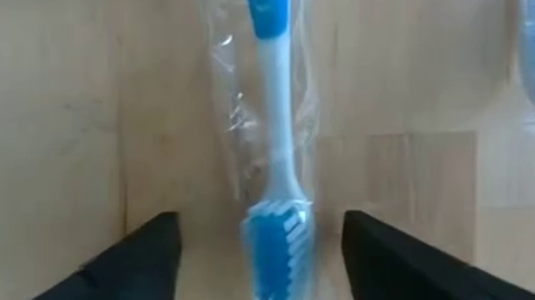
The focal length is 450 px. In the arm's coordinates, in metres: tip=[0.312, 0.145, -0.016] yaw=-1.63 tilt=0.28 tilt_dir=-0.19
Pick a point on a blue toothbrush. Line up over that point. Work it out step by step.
Blue toothbrush: pixel (279, 226)
Where the gripper would land: (271, 234)
Offset right in the picture ~ -0.001 m
Offset up in the picture ~ 0.008 m
Picture right, in the arm's axes = (cos(yaw), sin(yaw)) = (cos(-1.63), sin(-1.63)) = (-0.059, -0.998)
Picture up, in the arm's axes = (-sin(yaw), cos(yaw)) = (0.998, -0.059)
Move = offset right * picture right + offset up * picture up = -0.001 * (-0.059, -0.998) + 0.008 * (0.998, -0.059) = (0.008, 0.001) m
Target = tip + move = (0.312, 0.145) + (0.008, 0.001) = (0.320, 0.146) m
Distance to move = sqrt(0.008**2 + 0.001**2) = 0.008 m
Lined up before the move (within 0.02 m)? 0.008 < 0.02, so yes
